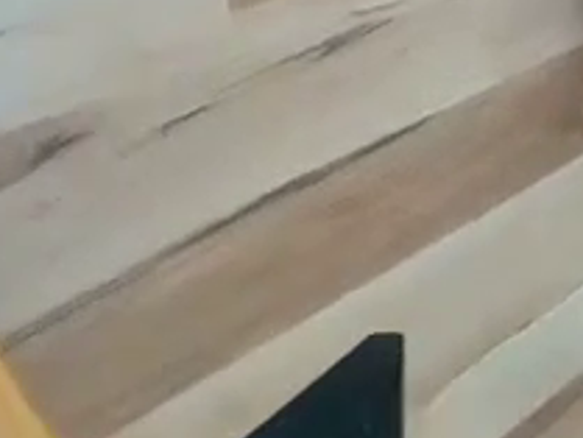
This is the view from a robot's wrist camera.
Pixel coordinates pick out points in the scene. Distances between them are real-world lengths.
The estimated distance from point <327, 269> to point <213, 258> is 4.3 cm.
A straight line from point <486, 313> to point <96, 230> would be 16.0 cm long.
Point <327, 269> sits 30.7 cm from the camera.
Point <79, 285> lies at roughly 26.2 cm from the camera.
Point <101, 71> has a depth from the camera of 26.3 cm.
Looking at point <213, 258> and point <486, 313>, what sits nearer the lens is point <213, 258>.
